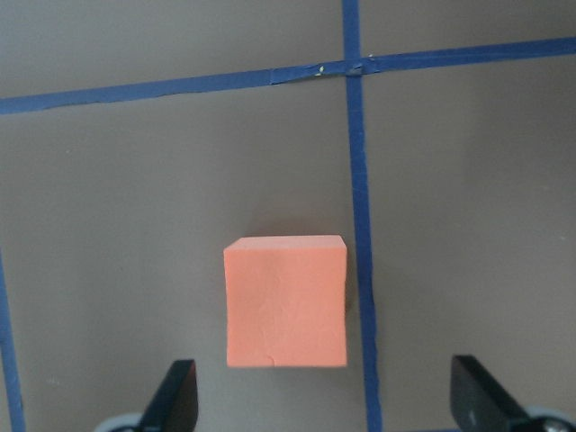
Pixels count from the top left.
- Looking at the gripper, is the orange block @ (x=284, y=281) off to its left or its right?
A: left B: right
- A
- how far is the orange block @ (x=284, y=281) off the gripper line vertically in the hand cam
A: 2.2 centimetres up B: 2.2 centimetres down
- A
- Give me the depth of the orange block @ (x=284, y=281).
A: 20.5 centimetres B: 39.2 centimetres C: 10.7 centimetres
- A
